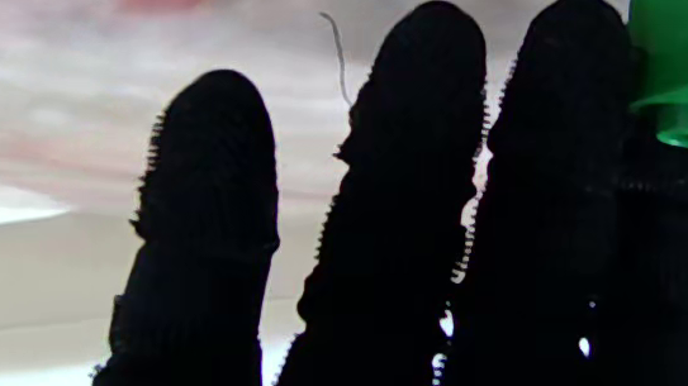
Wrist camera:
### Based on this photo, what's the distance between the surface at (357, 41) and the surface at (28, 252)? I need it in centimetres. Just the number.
34.4

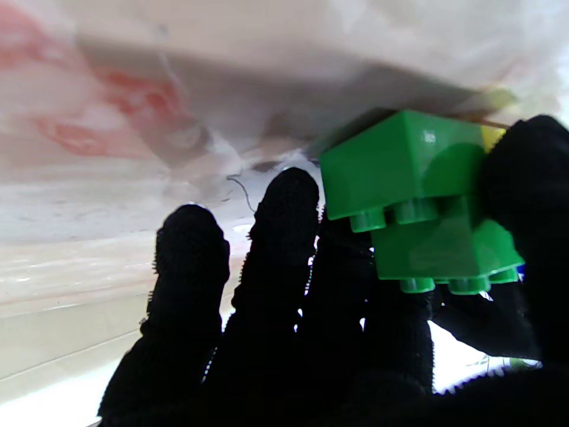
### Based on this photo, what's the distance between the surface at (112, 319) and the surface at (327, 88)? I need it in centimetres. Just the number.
43.6

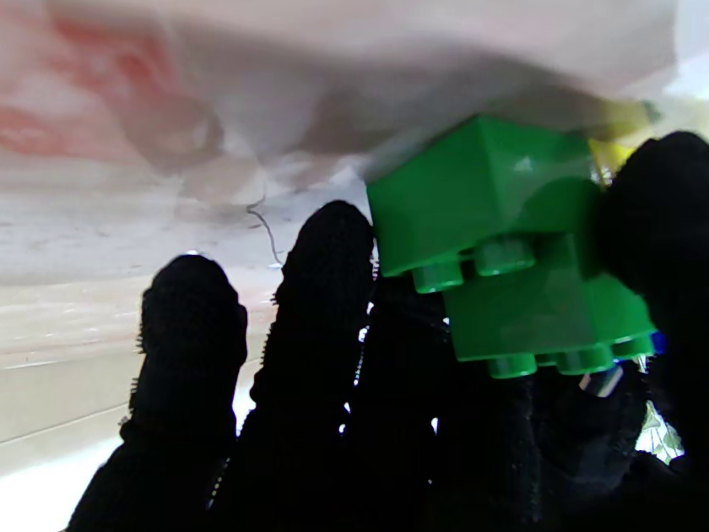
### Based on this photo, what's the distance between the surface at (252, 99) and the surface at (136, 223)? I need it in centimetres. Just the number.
5.0

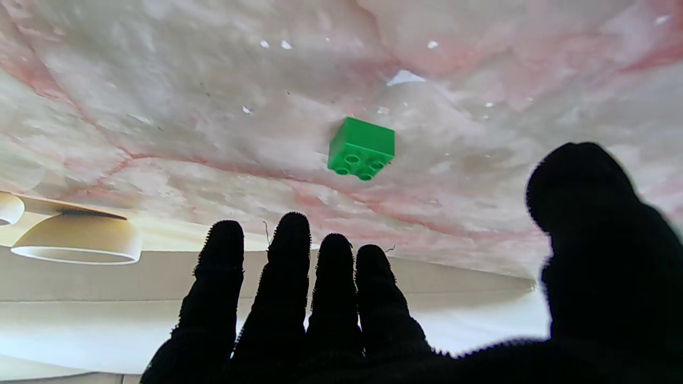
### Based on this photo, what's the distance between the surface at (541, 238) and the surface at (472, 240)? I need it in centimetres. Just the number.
6.8

